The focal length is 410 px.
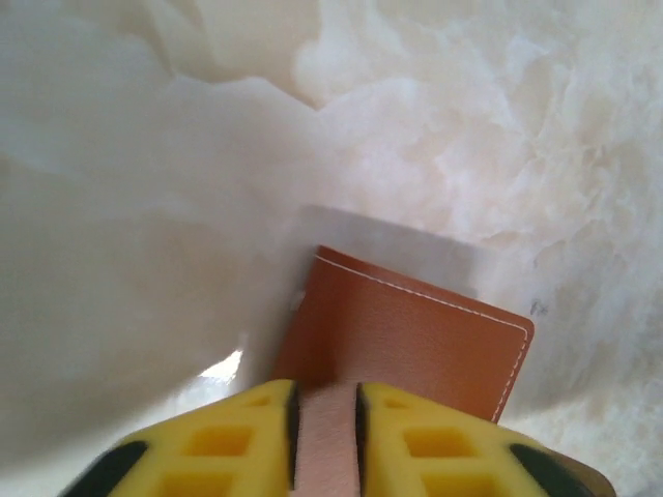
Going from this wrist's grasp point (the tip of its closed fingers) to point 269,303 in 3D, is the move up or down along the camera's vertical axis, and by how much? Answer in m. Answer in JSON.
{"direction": "up", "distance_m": 0.021}

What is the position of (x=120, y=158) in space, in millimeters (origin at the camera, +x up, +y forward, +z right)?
(18, 79, -40)

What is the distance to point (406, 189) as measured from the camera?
0.396ft

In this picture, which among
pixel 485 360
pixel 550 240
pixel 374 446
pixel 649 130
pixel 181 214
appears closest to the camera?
pixel 374 446

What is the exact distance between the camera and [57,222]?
7.6 centimetres

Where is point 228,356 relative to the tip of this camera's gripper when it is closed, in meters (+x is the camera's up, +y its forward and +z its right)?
(0.008, 0.009, -0.025)

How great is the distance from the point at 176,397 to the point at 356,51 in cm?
9.6

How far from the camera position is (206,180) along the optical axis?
8.9 cm

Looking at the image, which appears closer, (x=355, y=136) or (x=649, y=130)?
(x=355, y=136)

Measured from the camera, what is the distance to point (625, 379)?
25.6 cm

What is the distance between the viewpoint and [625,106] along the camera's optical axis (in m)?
0.175

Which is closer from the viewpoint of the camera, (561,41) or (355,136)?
(355,136)

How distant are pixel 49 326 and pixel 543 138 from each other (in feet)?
0.534

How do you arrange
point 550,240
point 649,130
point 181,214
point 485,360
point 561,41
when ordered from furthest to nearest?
point 649,130 > point 550,240 > point 561,41 > point 485,360 > point 181,214

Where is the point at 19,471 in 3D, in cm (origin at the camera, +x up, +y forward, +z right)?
(-4.5, 8.3, -6.3)

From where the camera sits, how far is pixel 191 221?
9.0cm

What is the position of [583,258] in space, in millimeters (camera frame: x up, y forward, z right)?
(-3, 189, 121)

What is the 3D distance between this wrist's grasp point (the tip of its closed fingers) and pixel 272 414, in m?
0.024

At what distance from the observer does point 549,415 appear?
210 mm

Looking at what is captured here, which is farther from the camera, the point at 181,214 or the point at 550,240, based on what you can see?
the point at 550,240

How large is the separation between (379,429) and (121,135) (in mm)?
72

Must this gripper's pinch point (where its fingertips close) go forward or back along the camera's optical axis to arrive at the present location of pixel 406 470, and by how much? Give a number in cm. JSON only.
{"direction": "back", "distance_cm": 3.8}

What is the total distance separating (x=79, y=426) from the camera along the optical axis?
8.7 cm

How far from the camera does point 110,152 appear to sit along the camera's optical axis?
0.257ft

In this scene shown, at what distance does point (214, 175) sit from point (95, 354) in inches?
1.81

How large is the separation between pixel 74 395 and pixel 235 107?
0.231 feet

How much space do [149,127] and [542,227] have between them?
14.9cm
